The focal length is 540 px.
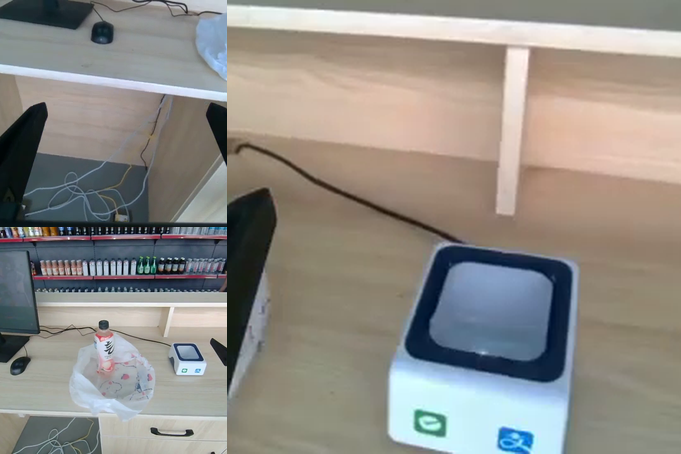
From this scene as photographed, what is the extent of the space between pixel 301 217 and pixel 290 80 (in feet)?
0.609

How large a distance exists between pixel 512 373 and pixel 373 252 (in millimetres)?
209

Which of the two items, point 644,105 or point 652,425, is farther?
point 644,105

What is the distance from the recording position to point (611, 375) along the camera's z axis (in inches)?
13.80

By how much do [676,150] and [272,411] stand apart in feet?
1.440

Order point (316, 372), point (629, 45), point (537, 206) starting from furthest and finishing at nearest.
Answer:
point (537, 206), point (629, 45), point (316, 372)

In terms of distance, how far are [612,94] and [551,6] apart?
104 mm

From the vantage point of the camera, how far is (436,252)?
0.336 meters

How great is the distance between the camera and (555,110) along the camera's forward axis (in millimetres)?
541

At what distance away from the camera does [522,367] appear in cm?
27.8

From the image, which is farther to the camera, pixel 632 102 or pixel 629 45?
pixel 632 102

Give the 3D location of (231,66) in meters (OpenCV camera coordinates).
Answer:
(-0.251, -0.180, 0.596)

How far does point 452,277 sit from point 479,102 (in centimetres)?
27.6

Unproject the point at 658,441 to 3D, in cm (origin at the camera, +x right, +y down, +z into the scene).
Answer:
(11.8, 12.4, 31.0)

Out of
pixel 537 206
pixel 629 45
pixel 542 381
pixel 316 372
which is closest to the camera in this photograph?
pixel 542 381

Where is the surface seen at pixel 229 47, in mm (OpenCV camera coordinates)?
(-248, -198, 583)

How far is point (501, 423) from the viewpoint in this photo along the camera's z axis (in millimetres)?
272

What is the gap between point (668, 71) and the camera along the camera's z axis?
1.622 feet

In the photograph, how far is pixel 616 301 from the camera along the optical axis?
1.339 ft

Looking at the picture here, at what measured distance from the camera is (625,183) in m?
0.552

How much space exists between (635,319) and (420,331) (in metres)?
0.180

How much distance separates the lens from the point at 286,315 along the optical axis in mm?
393

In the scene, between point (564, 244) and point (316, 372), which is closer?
point (316, 372)
